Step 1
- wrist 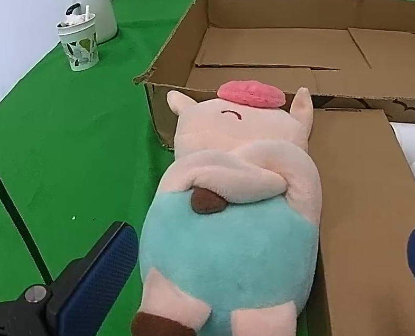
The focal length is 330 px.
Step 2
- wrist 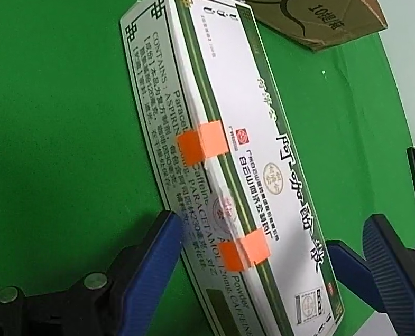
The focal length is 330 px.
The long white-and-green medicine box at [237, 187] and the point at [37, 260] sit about 7.7 cm from each other.
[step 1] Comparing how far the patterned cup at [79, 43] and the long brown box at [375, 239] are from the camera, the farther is the patterned cup.
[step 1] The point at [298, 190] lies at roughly 16.4 cm from the camera.
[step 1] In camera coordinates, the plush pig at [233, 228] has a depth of 14.9 cm.
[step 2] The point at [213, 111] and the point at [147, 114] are 3.2 cm apart.
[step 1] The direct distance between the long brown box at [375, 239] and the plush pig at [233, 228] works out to 8.6 cm.
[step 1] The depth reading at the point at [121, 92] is 43.0 cm.
